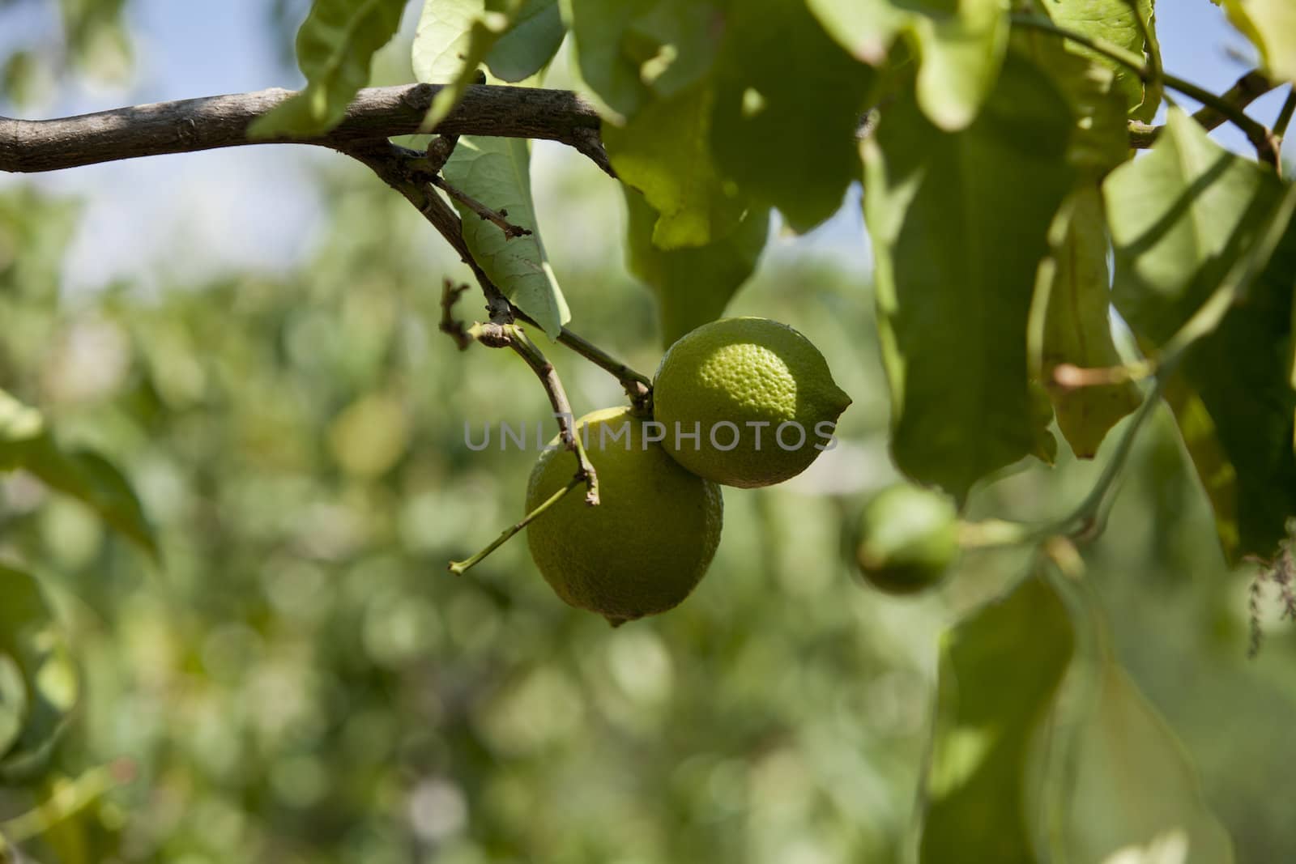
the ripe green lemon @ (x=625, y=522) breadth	60 millimetres
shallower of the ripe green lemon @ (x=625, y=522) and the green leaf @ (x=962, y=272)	the green leaf
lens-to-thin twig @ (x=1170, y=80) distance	410 millimetres
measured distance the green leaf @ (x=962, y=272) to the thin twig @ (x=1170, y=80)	94 millimetres
